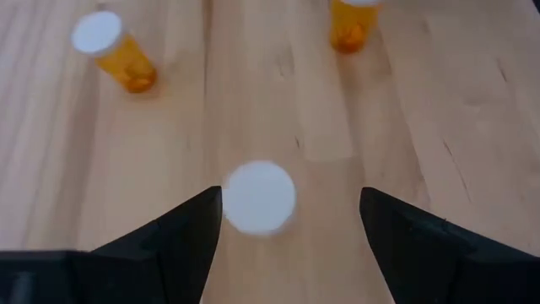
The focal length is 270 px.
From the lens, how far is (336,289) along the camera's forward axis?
0.202 m

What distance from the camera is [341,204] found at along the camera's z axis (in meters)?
0.223

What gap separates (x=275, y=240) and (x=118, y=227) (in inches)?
5.40

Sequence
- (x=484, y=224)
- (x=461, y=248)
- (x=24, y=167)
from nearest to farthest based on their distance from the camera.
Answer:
(x=461, y=248), (x=484, y=224), (x=24, y=167)

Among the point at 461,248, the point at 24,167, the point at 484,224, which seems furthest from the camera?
the point at 24,167

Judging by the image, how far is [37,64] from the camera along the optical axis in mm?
317

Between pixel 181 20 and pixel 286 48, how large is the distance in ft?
0.435

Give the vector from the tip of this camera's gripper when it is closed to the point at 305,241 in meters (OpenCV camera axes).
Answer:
(0.017, 0.049, 0.106)

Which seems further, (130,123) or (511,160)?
(130,123)

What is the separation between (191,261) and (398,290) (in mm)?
62

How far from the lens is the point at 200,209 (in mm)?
81

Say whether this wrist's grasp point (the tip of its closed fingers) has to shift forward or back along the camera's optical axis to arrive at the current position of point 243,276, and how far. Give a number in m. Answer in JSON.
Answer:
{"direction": "forward", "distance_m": 0.102}

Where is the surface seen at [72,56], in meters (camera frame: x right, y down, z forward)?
(-0.233, -0.115, 0.316)

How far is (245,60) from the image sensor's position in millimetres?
285

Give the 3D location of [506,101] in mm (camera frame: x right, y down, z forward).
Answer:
(208, -46, 239)

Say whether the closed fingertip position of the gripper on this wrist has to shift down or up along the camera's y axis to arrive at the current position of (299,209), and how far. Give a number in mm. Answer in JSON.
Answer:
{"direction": "down", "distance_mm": 26}

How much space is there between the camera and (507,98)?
0.786ft

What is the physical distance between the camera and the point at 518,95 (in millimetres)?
240

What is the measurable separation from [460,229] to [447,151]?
187 millimetres

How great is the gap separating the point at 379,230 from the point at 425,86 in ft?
0.697

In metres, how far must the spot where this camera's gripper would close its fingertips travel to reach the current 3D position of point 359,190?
0.132

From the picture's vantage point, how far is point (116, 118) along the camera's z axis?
0.277 meters

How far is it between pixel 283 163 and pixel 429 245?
175mm

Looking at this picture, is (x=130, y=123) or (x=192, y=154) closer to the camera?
(x=192, y=154)

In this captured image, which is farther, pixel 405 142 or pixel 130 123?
pixel 130 123

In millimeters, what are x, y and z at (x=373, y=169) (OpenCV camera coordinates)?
(86, 13, 230)

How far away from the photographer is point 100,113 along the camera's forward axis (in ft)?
0.923
